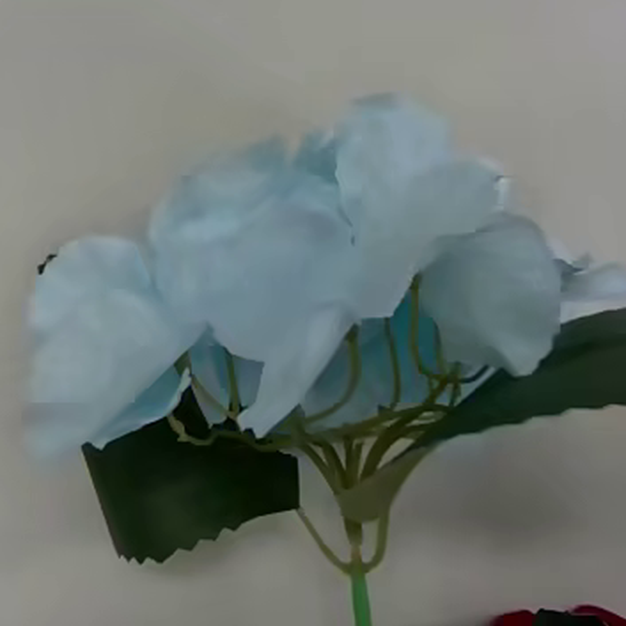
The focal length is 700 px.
What's the minimum gripper opening that fits around the blue flower at pixel 103,350 in centimeters? Answer: 3.2 cm.
Which is further off, the leaf at pixel 149,492 or the blue flower at pixel 103,350? Answer: The leaf.
